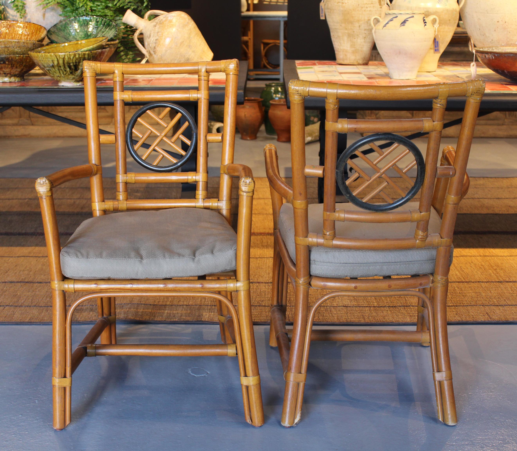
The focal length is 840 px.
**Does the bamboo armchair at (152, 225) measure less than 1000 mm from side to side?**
Yes.

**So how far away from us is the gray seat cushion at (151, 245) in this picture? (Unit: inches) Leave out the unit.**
88

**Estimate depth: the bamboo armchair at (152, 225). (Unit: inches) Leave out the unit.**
92

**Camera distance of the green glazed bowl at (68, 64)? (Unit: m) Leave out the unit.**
2.95

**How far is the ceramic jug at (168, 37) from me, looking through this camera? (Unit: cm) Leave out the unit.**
318

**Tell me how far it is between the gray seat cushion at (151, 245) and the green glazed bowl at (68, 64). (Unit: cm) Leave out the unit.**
102

